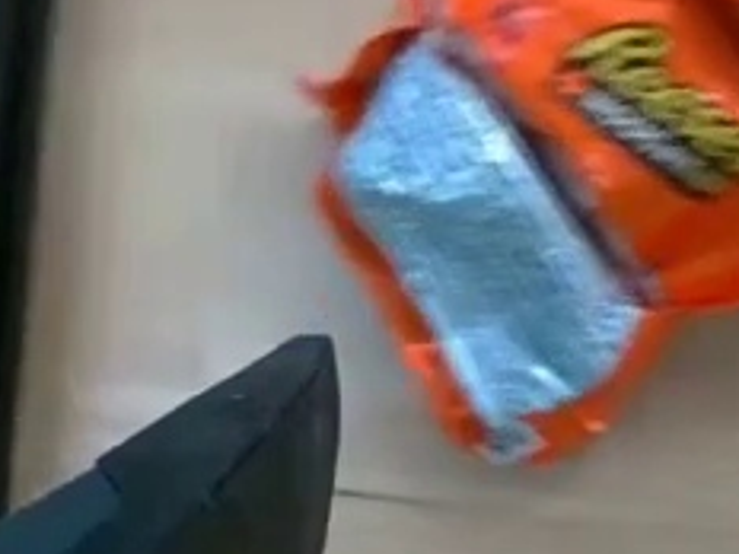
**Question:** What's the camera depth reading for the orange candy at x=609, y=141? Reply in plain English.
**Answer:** 14.8 centimeters from the camera.

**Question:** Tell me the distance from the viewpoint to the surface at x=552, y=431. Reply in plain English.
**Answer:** The camera is 15.7 centimeters from the surface at x=552, y=431.

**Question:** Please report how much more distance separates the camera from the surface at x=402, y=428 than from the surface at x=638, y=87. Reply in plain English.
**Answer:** Close to 2.6 centimeters.

